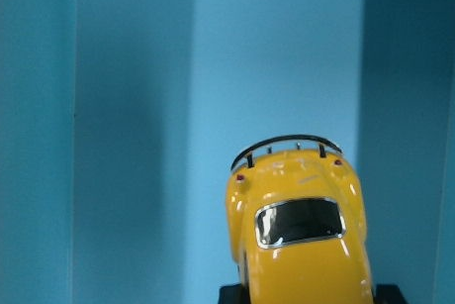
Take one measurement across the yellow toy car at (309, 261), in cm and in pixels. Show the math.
Physical size ≈ 4.0 cm
Opposite edges: (239, 270), (366, 255)
Size in pixels = sqrt((366 - 239)^2 + (270 - 255)^2) = 128 px
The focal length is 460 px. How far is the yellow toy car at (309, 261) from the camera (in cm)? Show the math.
Distance = focal length * physical size / size in pixels = 460 * 4.0 / 128 = 14.4 cm
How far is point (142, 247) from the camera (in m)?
0.261
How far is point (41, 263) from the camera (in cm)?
21.1
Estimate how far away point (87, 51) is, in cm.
24.5
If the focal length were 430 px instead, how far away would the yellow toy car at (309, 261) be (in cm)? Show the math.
Distance = focal length * physical size / size in pixels = 430 * 4.0 / 128 = 13.4 cm
